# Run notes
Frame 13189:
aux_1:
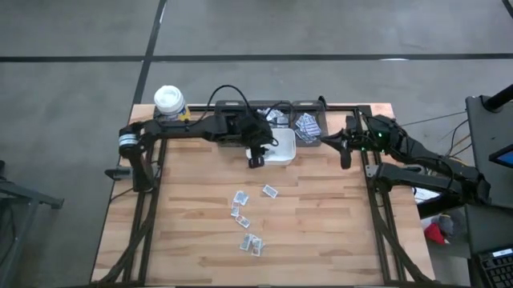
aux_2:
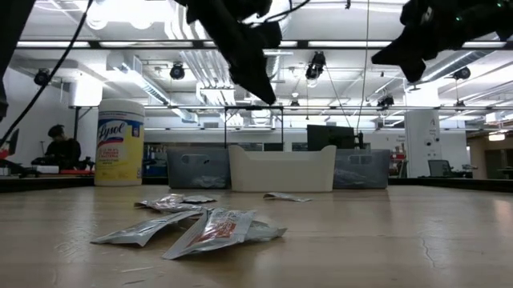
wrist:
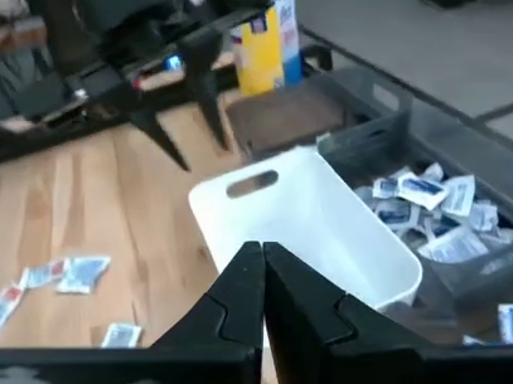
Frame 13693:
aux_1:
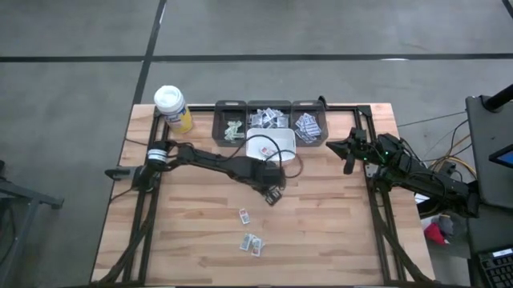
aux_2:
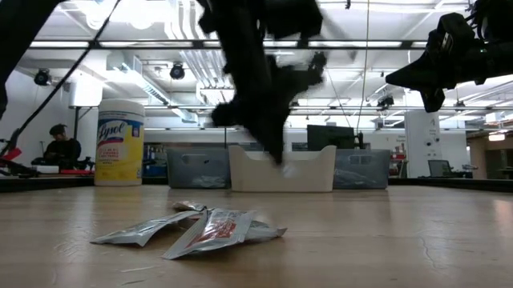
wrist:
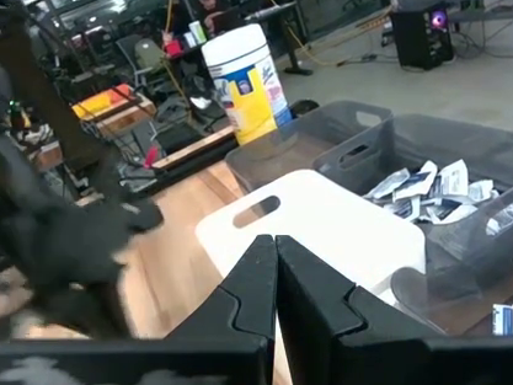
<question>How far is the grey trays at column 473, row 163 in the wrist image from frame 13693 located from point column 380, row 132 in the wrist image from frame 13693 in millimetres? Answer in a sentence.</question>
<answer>From the grey trays at column 473, row 163 in the wrist image from frame 13693 to point column 380, row 132 in the wrist image from frame 13693 it is 113 millimeters.</answer>
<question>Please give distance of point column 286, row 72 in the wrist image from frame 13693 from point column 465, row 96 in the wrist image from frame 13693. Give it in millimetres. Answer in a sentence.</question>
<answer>Point column 465, row 96 in the wrist image from frame 13693 lies at a distance from point column 286, row 72 in the wrist image from frame 13693 of about 2430 millimeters.</answer>
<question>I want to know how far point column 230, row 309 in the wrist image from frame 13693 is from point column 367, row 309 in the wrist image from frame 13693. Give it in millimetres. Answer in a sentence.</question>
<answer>As the crow flies, point column 230, row 309 in the wrist image from frame 13693 to point column 367, row 309 in the wrist image from frame 13693 is 23 millimeters.</answer>
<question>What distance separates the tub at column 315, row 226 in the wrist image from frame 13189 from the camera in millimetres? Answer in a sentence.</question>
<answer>The camera is separated from the tub at column 315, row 226 in the wrist image from frame 13189 by 442 millimeters.</answer>
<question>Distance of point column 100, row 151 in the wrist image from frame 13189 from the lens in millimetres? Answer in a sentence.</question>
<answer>Point column 100, row 151 in the wrist image from frame 13189 is at a depth of 659 millimeters.</answer>
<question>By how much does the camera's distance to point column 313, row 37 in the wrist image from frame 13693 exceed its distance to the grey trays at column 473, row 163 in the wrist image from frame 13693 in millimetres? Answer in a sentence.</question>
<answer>The camera's distance to point column 313, row 37 in the wrist image from frame 13693 is greater than its distance to the grey trays at column 473, row 163 in the wrist image from frame 13693 by 4190 millimeters.</answer>
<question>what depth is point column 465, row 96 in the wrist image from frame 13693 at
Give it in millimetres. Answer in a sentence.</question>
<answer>Point column 465, row 96 in the wrist image from frame 13693 appears at a camera distance of 2694 millimeters.</answer>
